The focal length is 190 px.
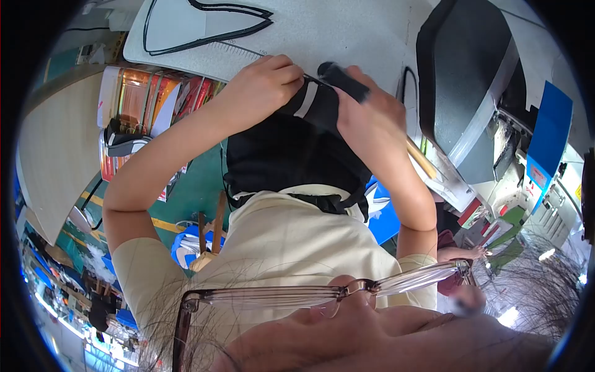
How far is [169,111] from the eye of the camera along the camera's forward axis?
0.41m

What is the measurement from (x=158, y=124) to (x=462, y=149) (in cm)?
69.5

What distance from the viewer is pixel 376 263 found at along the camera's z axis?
228 millimetres

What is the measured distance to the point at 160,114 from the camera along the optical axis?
0.40m

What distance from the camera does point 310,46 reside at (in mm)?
215

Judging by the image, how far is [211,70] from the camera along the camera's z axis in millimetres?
206

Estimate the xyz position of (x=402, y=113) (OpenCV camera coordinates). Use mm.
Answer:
(112, -96, 184)

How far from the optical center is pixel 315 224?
0.24 m

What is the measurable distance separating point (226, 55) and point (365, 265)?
0.34m

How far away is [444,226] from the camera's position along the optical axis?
1.16 meters

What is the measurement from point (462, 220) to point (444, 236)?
1.545 feet

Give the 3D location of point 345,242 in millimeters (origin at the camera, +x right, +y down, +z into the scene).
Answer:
(49, 57, 229)

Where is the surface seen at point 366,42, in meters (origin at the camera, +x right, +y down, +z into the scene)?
(0.097, -0.245, 0.216)

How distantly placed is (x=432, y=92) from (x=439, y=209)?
128.6cm

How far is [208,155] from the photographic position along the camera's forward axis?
1.01 meters

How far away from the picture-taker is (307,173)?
0.35 metres
